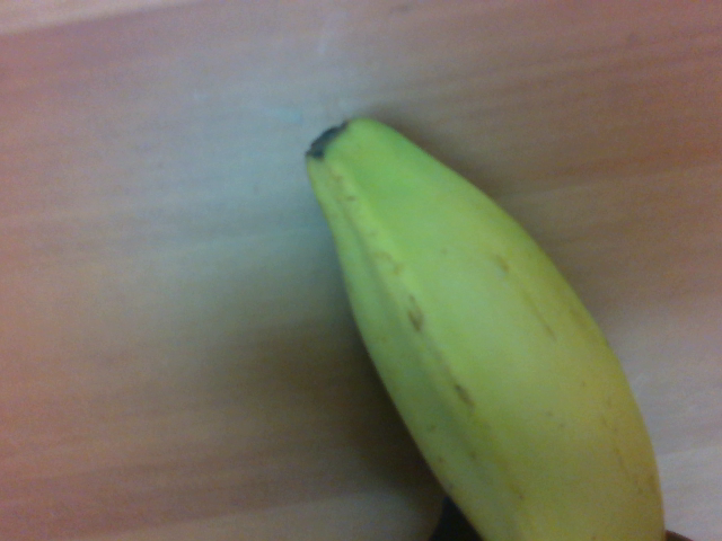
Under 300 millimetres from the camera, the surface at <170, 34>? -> yes
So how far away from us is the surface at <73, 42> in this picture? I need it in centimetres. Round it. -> 12 centimetres
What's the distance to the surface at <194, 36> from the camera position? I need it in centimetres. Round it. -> 12 centimetres
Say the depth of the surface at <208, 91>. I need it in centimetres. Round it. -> 12 centimetres
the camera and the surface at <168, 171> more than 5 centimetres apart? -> yes
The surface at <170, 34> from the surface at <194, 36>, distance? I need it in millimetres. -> 4 millimetres
